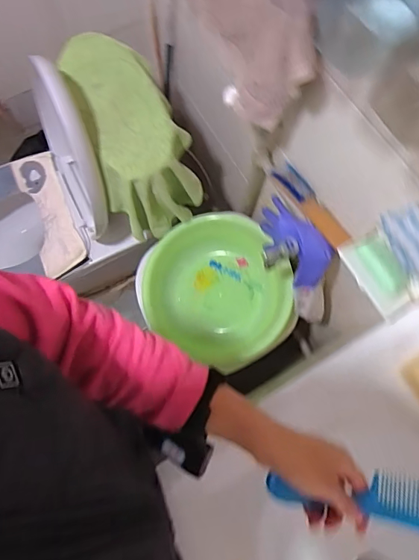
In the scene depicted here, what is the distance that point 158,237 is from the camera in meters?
1.037

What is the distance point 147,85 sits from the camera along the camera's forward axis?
2.710 ft

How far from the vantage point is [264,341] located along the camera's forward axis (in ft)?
3.109

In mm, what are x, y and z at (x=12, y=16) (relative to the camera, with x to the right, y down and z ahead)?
(-592, -786, 1147)

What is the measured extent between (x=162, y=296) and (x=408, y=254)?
0.660 metres

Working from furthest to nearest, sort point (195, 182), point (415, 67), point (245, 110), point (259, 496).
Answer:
point (195, 182) > point (245, 110) > point (259, 496) > point (415, 67)

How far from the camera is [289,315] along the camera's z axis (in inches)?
37.70

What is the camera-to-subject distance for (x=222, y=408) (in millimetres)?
442

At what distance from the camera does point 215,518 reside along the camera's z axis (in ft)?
1.966

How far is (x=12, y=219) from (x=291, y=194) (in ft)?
2.965

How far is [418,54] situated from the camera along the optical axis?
0.316 m

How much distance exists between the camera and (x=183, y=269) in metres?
1.104

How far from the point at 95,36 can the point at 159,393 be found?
752 mm

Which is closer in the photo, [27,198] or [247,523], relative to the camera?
[247,523]

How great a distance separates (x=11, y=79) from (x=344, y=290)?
128.1 cm

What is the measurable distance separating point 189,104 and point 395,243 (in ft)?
2.690

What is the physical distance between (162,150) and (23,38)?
82.7 centimetres

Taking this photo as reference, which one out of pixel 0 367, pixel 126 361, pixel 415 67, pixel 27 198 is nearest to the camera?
pixel 0 367

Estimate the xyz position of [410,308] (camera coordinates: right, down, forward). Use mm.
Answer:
(285, 35, 642)

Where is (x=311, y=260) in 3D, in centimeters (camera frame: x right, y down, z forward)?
(18.4, -4.1, 79.8)

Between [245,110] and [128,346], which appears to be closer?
[128,346]

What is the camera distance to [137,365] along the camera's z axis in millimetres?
413
